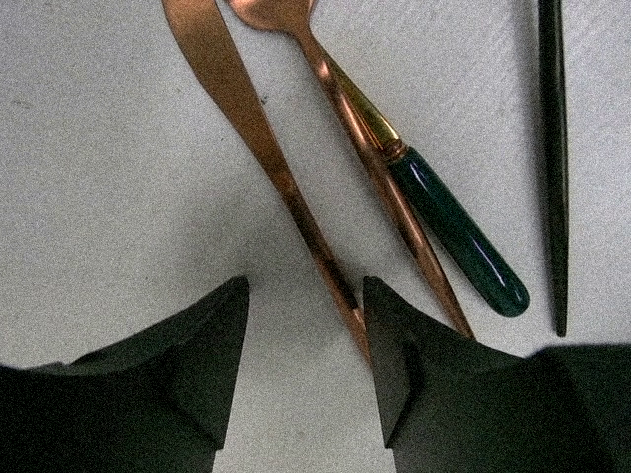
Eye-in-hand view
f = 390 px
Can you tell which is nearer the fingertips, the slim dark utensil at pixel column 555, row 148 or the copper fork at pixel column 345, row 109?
The copper fork.

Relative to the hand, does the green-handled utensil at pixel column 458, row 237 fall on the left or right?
Right.

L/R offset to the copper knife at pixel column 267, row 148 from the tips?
0.4 inches left.

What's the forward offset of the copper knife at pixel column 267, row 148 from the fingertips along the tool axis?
0.7 inches.

